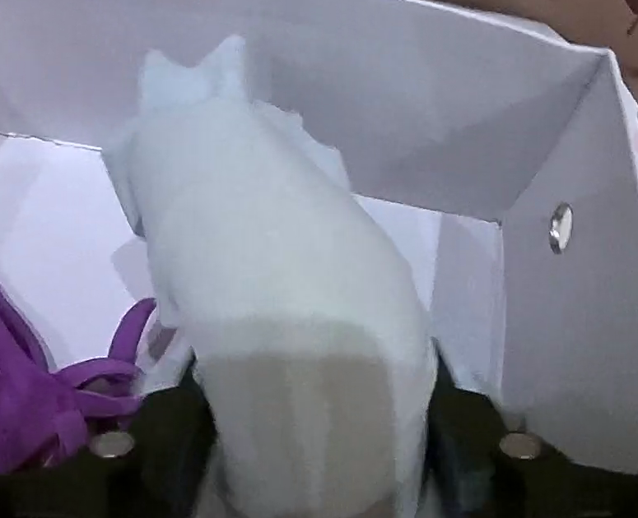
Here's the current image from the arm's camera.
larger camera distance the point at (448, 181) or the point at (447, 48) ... the point at (448, 181)
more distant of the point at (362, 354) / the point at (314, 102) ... the point at (314, 102)
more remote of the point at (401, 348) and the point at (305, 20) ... the point at (305, 20)
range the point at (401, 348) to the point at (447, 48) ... 0.10 m
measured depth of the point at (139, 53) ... 0.17 m
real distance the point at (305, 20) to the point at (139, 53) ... 0.07 m
